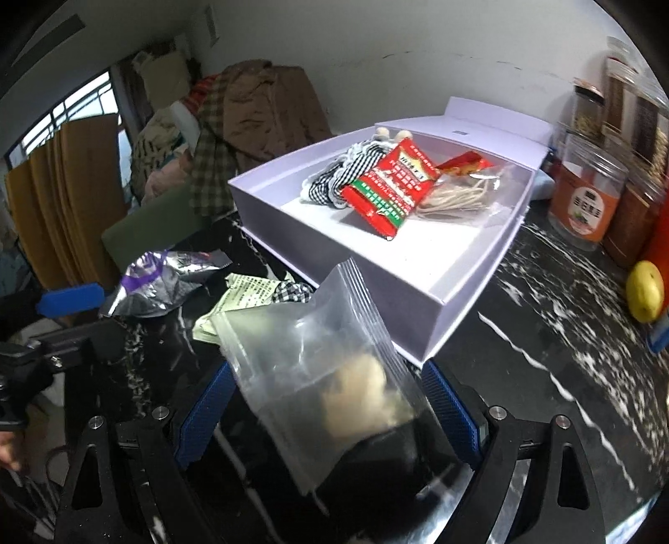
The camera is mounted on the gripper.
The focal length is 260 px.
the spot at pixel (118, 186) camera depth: 34.8 inches
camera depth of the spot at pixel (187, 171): 31.8 inches
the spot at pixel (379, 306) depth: 5.4 inches
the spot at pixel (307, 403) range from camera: 4.2 inches
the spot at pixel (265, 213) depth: 7.4 inches
